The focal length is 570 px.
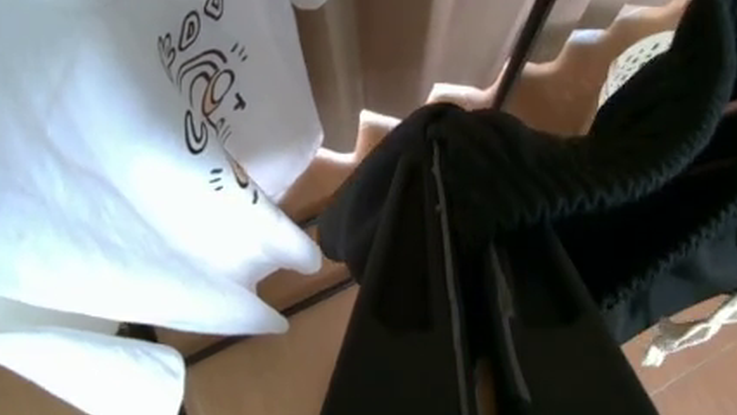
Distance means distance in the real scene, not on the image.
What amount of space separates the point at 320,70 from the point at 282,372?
2.122ft

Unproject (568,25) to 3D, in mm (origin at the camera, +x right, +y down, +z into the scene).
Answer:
(460, -419, 1240)

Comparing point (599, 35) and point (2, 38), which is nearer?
point (2, 38)

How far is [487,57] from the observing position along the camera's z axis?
47.26 inches

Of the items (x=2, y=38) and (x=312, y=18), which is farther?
(x=312, y=18)

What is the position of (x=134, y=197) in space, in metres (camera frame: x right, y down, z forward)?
(-0.166, -0.007, 0.416)

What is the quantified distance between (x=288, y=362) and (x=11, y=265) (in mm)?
964

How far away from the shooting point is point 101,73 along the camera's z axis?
0.336m

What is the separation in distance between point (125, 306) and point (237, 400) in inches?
33.26

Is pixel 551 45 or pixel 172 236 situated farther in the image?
pixel 551 45

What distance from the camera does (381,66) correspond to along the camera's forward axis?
109.9 cm

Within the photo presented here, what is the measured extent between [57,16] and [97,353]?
0.695 ft

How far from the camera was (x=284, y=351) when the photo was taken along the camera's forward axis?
121.1 cm

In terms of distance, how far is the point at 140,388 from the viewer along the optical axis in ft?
1.397

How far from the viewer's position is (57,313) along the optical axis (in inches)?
14.78

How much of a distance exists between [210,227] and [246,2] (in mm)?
225

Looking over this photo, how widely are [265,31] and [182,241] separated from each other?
0.253 metres

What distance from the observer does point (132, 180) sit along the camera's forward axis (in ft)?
1.329

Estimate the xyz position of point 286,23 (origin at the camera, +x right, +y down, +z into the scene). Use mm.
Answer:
(-97, -224, 681)

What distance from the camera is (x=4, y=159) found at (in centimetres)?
27.1

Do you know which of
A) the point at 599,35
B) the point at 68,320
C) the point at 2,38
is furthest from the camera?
the point at 599,35

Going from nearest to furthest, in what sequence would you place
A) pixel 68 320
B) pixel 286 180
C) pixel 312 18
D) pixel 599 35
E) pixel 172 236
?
pixel 68 320
pixel 172 236
pixel 312 18
pixel 286 180
pixel 599 35

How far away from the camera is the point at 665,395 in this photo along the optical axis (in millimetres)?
1161
